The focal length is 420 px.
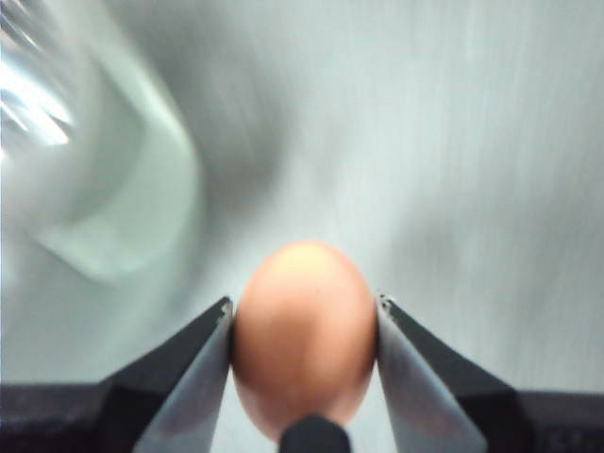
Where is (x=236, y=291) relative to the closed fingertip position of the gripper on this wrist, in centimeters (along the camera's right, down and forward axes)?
(-4.5, 1.5, 12.9)

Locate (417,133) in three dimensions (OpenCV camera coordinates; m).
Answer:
(0.069, -0.059, 0.273)

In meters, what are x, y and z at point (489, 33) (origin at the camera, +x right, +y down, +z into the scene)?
(0.119, -0.127, 0.282)

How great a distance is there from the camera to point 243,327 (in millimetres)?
115

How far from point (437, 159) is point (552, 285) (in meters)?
0.098

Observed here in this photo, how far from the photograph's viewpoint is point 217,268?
26.7cm

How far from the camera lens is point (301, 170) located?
27.6cm

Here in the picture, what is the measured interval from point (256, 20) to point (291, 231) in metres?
0.156

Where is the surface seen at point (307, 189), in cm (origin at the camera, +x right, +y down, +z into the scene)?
(-0.2, -2.3, 27.3)

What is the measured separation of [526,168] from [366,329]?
19.6 centimetres

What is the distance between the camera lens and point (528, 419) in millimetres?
59

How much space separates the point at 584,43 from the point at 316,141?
183 millimetres

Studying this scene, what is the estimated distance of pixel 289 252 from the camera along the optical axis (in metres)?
0.125

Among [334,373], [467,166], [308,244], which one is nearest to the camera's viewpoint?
[334,373]

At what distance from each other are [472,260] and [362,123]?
11.1 centimetres

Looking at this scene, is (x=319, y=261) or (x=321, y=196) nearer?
(x=319, y=261)

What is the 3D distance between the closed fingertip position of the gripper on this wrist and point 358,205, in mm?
142

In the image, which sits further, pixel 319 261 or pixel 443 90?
pixel 443 90

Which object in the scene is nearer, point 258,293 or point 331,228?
point 258,293

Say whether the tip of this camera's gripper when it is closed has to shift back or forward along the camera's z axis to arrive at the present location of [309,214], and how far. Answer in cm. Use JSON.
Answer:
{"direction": "forward", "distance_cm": 13.5}

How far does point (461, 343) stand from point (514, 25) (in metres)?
0.209

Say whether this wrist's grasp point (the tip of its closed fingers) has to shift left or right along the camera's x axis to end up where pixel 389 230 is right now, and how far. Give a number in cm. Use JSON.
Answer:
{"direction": "right", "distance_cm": 4.9}

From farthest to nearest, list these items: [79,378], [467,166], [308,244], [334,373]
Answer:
1. [467,166]
2. [79,378]
3. [308,244]
4. [334,373]

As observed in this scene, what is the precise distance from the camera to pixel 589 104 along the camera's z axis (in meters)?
0.265

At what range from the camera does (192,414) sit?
9.3cm

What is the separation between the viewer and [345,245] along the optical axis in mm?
262

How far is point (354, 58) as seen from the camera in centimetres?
29.0
